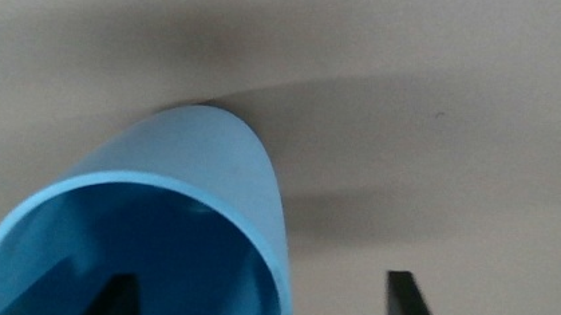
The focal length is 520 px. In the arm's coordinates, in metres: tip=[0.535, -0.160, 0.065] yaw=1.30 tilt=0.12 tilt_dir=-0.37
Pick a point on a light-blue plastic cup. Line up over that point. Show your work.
Light-blue plastic cup: at (173, 205)
Spot straight below the gripper: (262, 290)
Gap right in the picture ≈ -0.046 m
Gap up in the picture ≈ -0.004 m
Picture right, in the arm's axes = (cos(yaw), sin(yaw)) = (cos(1.30), sin(1.30)) = (0.267, 0.964)
Picture up, in the arm's axes = (-sin(yaw), cos(yaw)) = (-0.964, 0.267)
Move = gap right × picture right + gap up × picture up = -0.046 × (0.267, 0.964) + (-0.004) × (-0.964, 0.267) = (-0.008, -0.045) m
Target = tip + move = (0.535, -0.160) + (-0.008, -0.045) = (0.527, -0.205) m
Length of the move = √((-0.008)² + (-0.045)²) = 0.046 m
Lined up before moving (within 0.02 m)? 0.046 ≥ 0.02, so no
